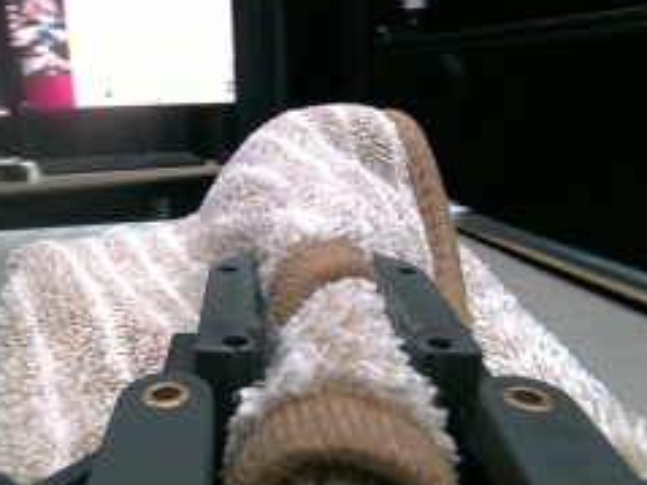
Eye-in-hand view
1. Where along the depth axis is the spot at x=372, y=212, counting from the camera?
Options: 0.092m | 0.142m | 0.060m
0.142m
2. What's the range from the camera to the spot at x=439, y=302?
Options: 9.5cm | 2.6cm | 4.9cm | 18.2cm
9.5cm
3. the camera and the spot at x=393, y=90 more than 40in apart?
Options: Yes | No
Yes
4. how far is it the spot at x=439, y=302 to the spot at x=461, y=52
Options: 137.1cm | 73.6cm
137.1cm
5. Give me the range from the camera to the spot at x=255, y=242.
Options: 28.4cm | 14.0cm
14.0cm
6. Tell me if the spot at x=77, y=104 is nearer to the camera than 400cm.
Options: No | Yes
Yes
